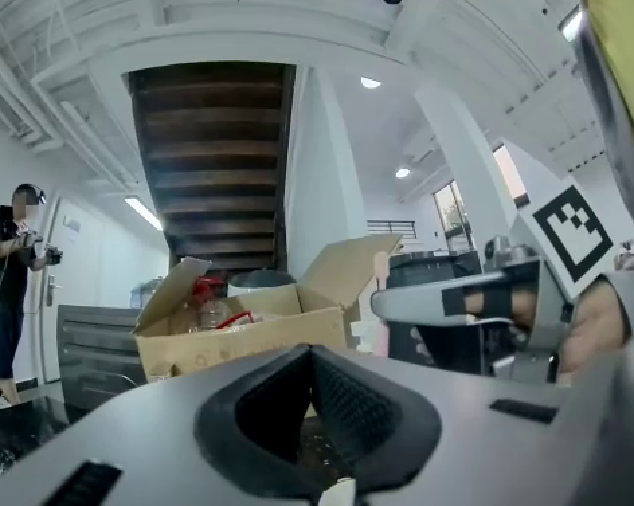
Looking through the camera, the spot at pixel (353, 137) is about 185.5 in away.
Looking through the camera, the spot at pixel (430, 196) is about 331.4 in away.
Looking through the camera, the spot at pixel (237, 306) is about 36.3 in away.
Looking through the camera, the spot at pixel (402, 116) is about 159.3 in away.
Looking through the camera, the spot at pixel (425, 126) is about 175.4 in away.
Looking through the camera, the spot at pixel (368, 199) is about 328.1 in away.
